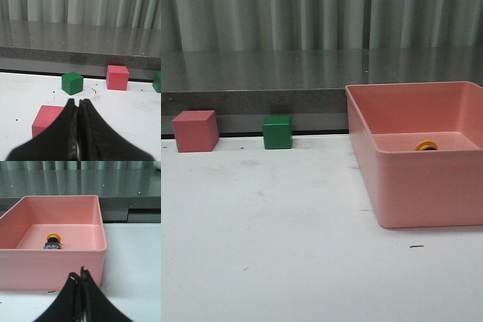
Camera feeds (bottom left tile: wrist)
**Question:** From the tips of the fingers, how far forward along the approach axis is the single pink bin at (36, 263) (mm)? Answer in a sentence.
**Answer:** The remaining forward travel before the fingers are even with the single pink bin at (36, 263) is 158 mm.

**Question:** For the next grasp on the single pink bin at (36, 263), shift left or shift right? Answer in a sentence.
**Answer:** Relative to the gripper, the single pink bin at (36, 263) is on the left.

